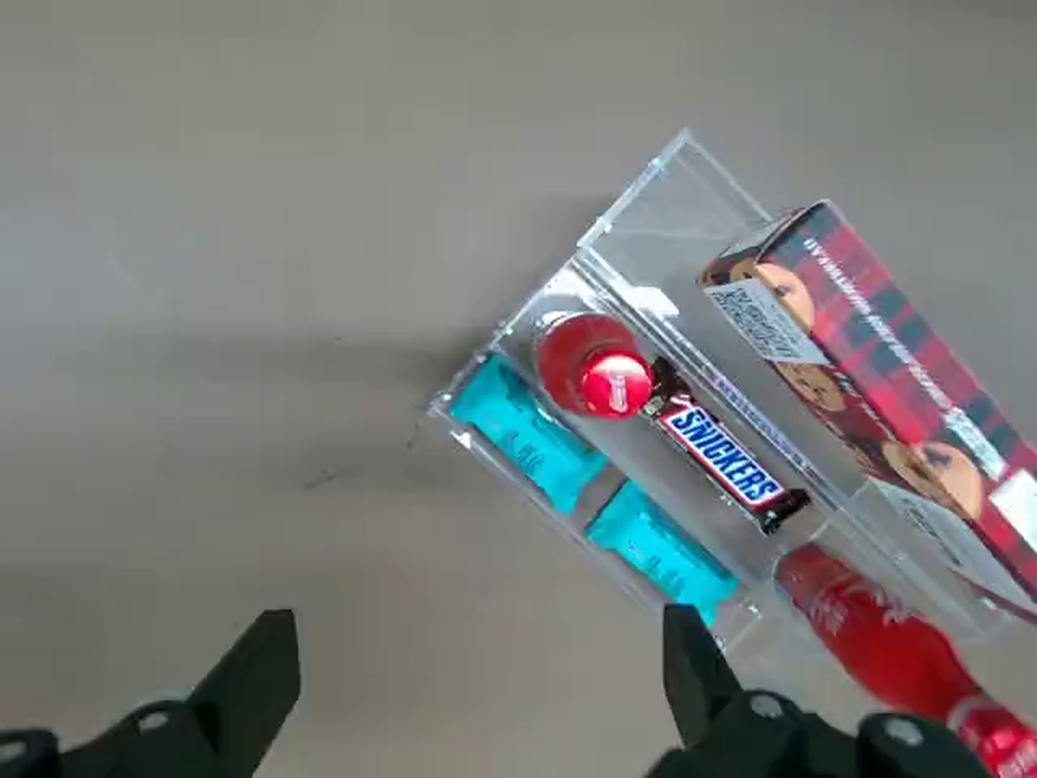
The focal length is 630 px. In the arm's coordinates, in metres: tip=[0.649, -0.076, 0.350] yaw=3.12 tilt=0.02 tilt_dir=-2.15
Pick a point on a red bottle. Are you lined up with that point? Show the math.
Red bottle: pixel (887, 647)
Where the gripper would land: (506, 424)
Error right in the image ≈ 0.198 m
Error up in the image ≈ -0.096 m
Image right, in the arm's axes = (cos(yaw), sin(yaw)) = (cos(3.12), sin(3.12)) = (-1.000, 0.022)
Image up, in the arm's axes = (-sin(yaw), cos(yaw)) = (-0.022, -1.000)
Move = error right * image right + error up * image up = 0.198 * (-1.000, 0.022) + (-0.096) * (-0.022, -1.000) = (-0.196, 0.100) m
New position = tip + move = (0.649, -0.076) + (-0.196, 0.100) = (0.453, 0.024) m
Distance to move = sqrt((-0.196)^2 + 0.100^2) = 0.220 m
Lined up (within 0.02 m)? 0.220 >= 0.02, so no
